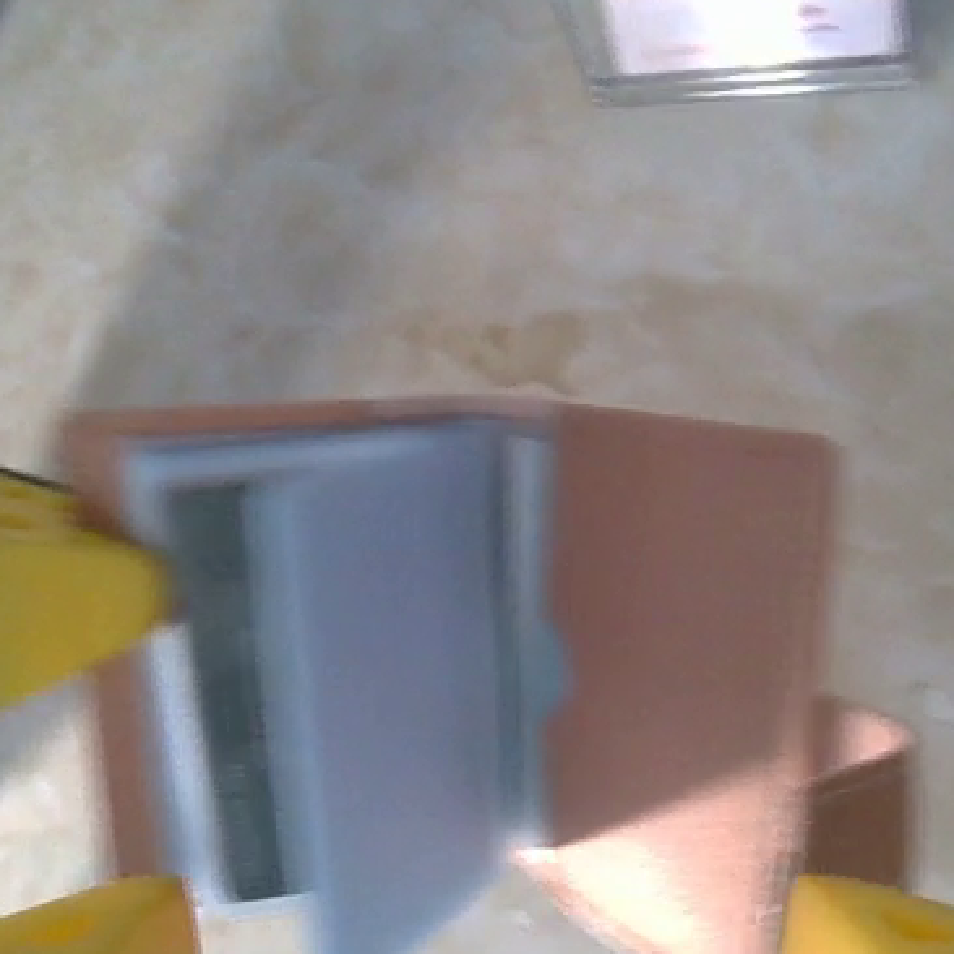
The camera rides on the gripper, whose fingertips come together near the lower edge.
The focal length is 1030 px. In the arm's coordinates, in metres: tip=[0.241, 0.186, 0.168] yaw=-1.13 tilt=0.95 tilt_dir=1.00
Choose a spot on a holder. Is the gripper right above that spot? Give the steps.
Holder: pixel (681, 608)
Spot straight below the gripper: (940, 891)
Gap right in the image ~ -0.015 m
Gap up in the image ~ 0.048 m
Image right, in the arm's axes = (cos(yaw), sin(yaw)) = (cos(-1.13), sin(-1.13)) = (0.427, -0.904)
Image up, in the arm's axes = (-sin(yaw), cos(yaw)) = (0.904, 0.427)
Move = gap right * image right + gap up * image up = -0.015 * (0.427, -0.904) + 0.048 * (0.904, 0.427) = (0.037, 0.034) m
New position = tip + move = (0.241, 0.186) + (0.037, 0.034) = (0.278, 0.220) m
Distance to move = sqrt(0.037**2 + 0.034**2) = 0.050 m
Lined up (within 0.02 m)? 0.050 >= 0.02, so no
